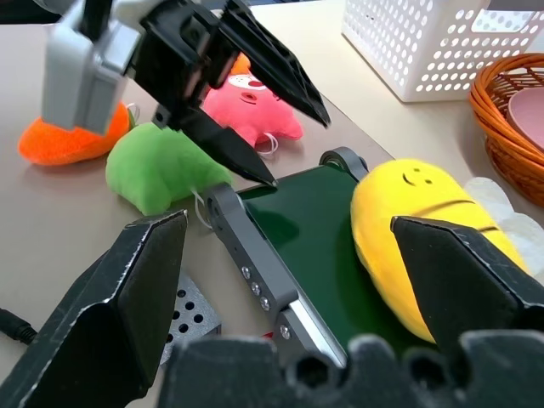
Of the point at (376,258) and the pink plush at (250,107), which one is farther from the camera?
That would be the pink plush at (250,107).
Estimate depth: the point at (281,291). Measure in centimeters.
Depth: 17.4 cm.
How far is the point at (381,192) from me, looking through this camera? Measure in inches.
The camera is 7.6 in from the point at (381,192).
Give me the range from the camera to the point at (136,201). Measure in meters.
0.248 m.
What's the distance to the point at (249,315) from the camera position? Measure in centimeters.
Maybe 22.2 cm.
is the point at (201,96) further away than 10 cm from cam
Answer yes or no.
Yes.
